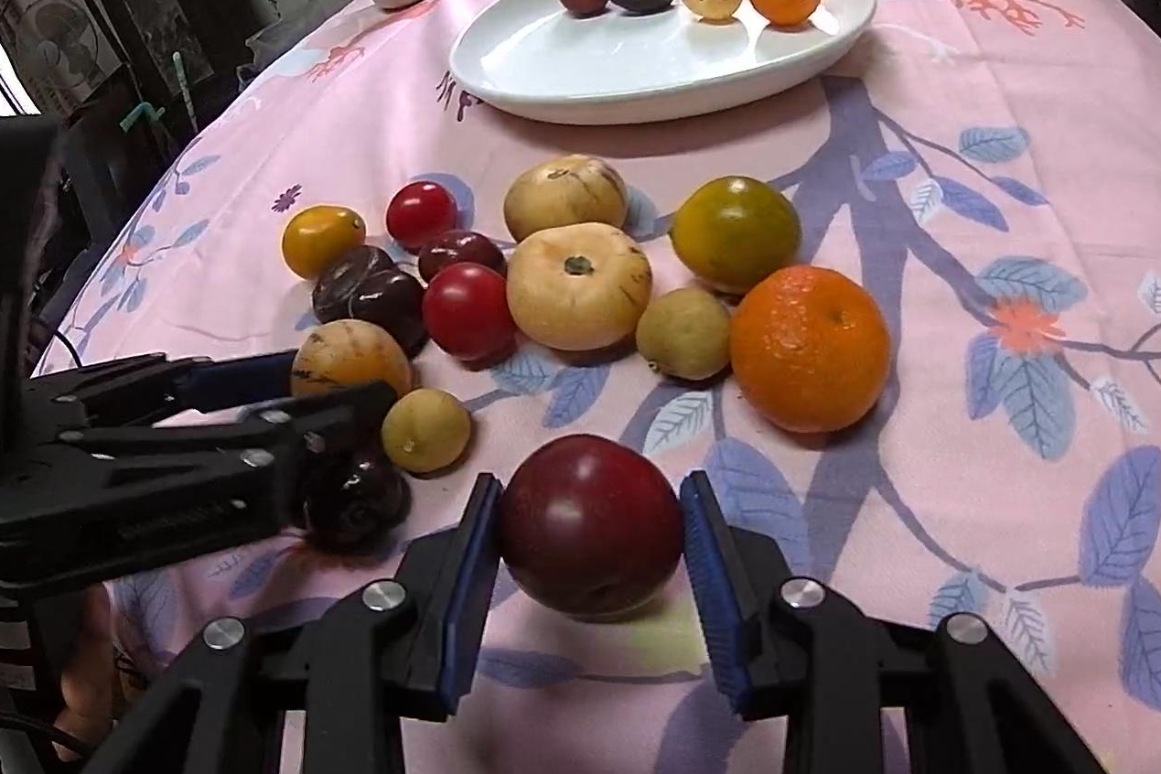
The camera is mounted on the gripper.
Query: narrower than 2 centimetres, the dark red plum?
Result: nope
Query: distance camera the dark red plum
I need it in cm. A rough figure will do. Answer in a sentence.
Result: The depth of the dark red plum is 10 centimetres.
